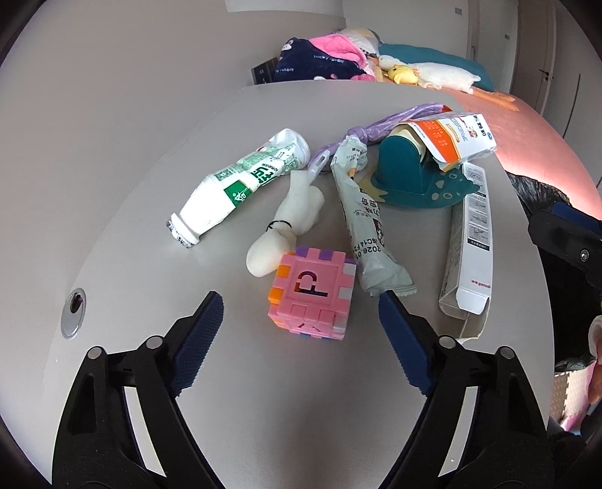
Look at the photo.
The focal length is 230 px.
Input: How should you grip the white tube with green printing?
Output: Gently, without squeezing out its contents.
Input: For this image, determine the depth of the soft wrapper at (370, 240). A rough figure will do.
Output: It's about 12 centimetres away.
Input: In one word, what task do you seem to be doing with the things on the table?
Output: Grasping
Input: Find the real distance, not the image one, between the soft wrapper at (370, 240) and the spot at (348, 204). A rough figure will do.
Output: Looks like 3 centimetres.
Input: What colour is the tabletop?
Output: The tabletop is grey.
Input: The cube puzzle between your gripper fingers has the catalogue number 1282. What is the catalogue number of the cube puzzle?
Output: The cube puzzle's catalogue number is 1282.
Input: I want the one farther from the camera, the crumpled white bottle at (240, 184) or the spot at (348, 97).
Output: It would be the spot at (348, 97).
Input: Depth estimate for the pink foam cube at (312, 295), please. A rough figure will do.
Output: The camera is 11 centimetres from the pink foam cube at (312, 295).
